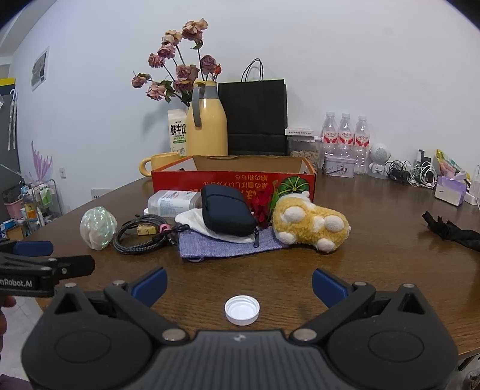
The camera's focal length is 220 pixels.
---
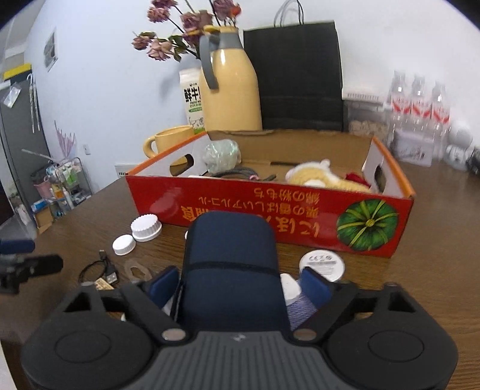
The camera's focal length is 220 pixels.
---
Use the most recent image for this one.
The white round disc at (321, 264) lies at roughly 0.185m from the camera.
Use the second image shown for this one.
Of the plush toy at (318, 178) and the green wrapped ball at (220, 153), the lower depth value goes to the plush toy.
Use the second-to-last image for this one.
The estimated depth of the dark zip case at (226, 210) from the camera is 0.293m.
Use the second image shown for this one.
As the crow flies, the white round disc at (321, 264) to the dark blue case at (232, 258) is 0.096m.
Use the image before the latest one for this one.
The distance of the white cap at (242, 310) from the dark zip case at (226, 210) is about 0.145m.
